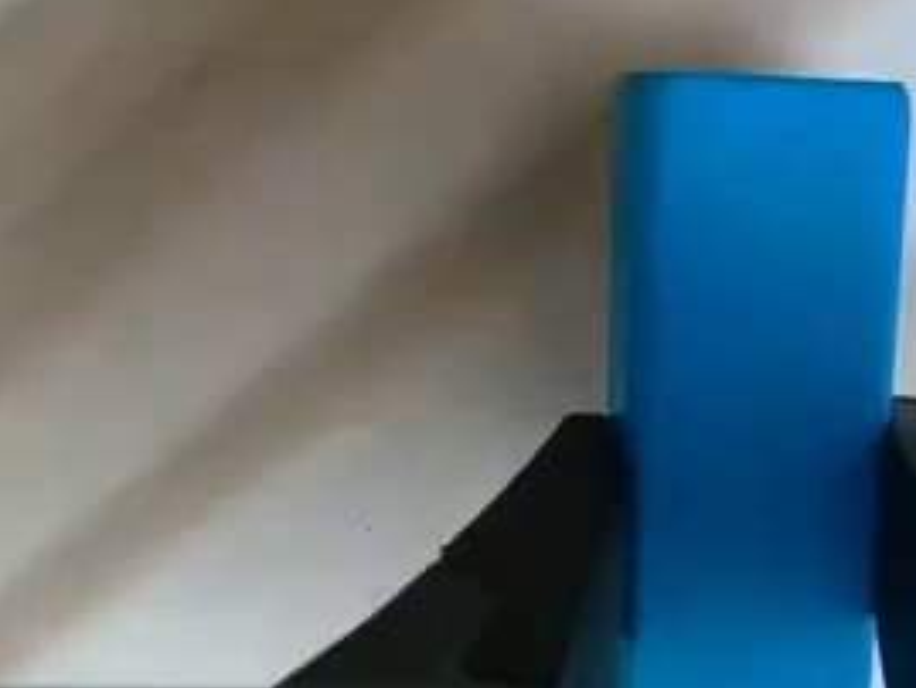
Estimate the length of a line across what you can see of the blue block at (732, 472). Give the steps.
Actual size ~ 2.1 cm
Edge pixels: (631, 468), (876, 478)
Size in pixels = sqrt((876 - 631)**2 + (478 - 468)**2) = 245 px
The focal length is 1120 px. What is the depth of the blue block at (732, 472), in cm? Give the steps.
Depth = focal length * actual size / size in pixels = 1120 * 2.1 / 245 = 9.6 cm
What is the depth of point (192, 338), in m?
0.11
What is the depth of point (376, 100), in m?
0.11
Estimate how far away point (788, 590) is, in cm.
9.7
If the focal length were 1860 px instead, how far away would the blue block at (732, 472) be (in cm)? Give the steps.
Depth = focal length * actual size / size in pixels = 1860 * 2.1 / 245 = 15.9 cm
